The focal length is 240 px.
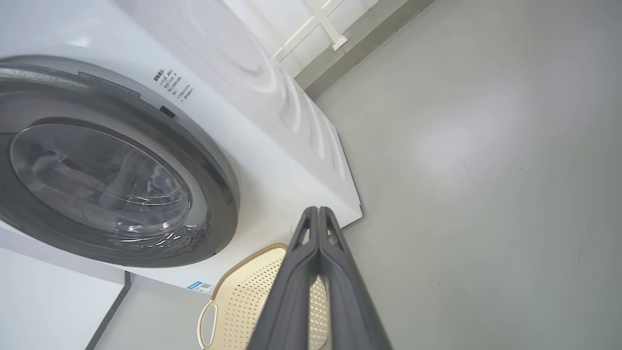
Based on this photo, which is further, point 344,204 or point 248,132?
point 344,204

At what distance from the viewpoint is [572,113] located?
14.53 inches

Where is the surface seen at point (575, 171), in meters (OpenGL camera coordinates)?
(0.384, 0.003, -0.327)

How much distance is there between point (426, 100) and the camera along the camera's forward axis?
63.0 centimetres

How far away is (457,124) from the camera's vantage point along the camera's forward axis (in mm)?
522

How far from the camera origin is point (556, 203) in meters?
0.32

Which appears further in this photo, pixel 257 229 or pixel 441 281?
pixel 257 229

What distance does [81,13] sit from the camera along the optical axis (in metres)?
0.25

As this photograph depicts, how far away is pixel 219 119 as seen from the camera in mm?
345

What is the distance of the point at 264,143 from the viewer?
14.90 inches

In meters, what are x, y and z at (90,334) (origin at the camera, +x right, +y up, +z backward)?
(-1.306, -0.947, -1.312)

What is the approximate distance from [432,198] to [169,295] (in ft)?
3.61

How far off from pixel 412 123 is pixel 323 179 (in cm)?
32.6

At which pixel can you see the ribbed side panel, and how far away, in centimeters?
(272,97), 46.9 centimeters

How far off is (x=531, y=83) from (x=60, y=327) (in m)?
2.24

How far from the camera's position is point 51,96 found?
0.868 feet

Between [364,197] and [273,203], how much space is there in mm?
235

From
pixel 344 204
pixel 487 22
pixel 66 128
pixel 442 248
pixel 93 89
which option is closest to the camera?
pixel 93 89
